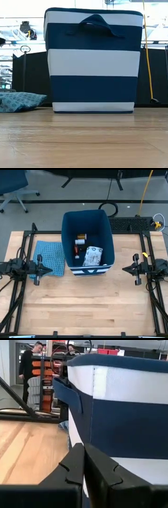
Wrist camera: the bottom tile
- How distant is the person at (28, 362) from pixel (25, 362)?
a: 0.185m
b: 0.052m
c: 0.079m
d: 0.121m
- b
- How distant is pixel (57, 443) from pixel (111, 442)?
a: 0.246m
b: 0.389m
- b
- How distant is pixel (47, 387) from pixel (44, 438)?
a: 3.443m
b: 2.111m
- b
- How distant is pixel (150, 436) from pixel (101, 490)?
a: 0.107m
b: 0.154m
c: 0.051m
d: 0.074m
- b
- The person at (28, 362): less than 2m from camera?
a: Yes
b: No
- b
